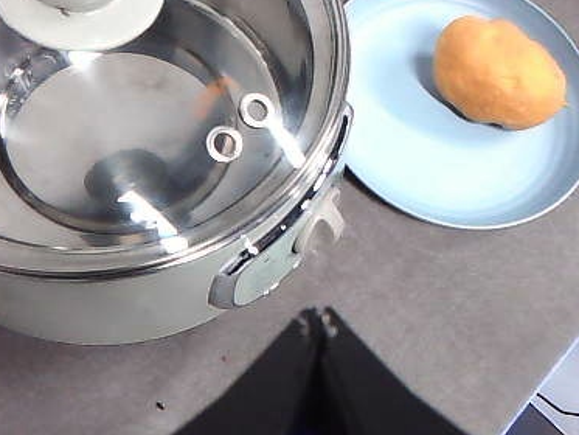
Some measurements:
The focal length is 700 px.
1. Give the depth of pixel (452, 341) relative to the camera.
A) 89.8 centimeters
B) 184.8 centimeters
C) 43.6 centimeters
C)
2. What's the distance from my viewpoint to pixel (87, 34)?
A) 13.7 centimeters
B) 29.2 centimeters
B)
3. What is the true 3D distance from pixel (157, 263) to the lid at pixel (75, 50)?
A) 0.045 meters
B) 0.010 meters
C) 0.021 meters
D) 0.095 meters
D)
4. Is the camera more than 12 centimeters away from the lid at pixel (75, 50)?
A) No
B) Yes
B)
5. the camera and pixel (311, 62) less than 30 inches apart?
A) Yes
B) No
A)
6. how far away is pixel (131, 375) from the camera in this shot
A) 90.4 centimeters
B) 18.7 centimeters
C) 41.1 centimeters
C)
